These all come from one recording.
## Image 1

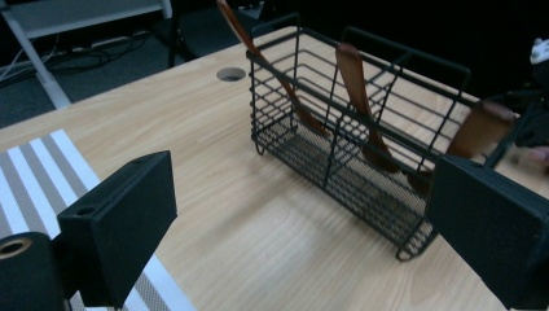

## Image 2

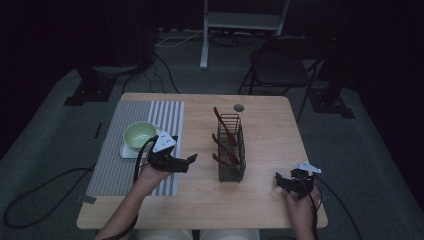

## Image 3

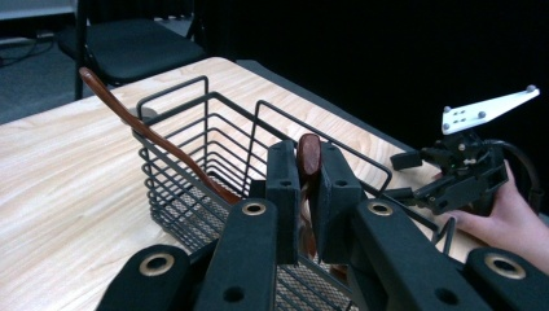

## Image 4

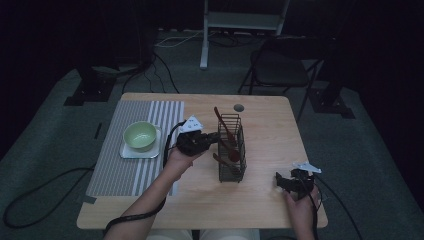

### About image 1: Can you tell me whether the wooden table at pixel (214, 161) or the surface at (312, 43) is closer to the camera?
The wooden table at pixel (214, 161).

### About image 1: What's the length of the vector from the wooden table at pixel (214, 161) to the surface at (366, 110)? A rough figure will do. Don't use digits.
Twenty centimetres.

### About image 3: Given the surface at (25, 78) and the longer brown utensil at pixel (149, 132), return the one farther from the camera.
The surface at (25, 78).

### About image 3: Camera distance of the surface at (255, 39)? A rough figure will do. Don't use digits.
One hundred forty-nine centimetres.

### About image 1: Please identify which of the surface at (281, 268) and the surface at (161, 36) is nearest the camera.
The surface at (281, 268).

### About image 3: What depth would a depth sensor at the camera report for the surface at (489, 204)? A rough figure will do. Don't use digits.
Thirty-two centimetres.

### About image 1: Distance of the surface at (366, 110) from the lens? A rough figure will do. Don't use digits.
Nineteen centimetres.

